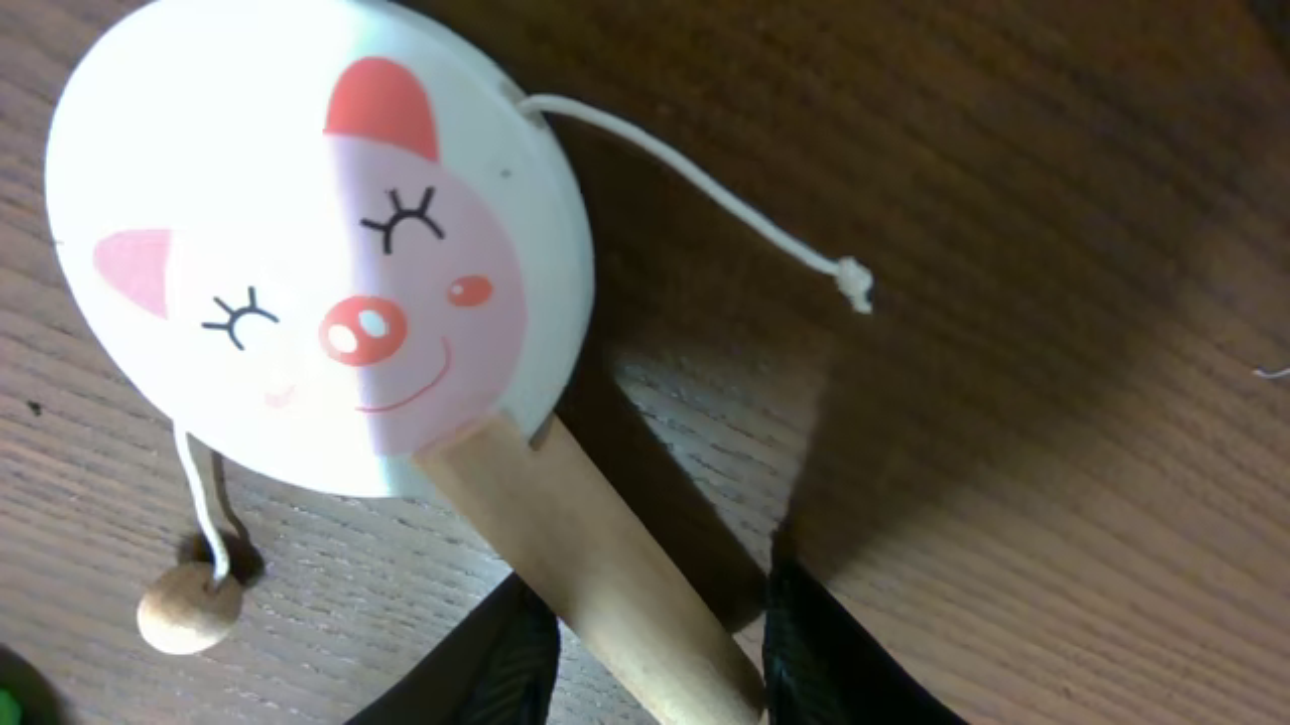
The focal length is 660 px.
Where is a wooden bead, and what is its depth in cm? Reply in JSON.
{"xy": [190, 611], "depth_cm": 9.1}
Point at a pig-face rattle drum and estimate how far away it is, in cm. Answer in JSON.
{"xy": [315, 200], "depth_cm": 5.1}
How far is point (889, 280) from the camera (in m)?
0.072
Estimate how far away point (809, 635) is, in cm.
7.2
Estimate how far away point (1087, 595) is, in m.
0.097
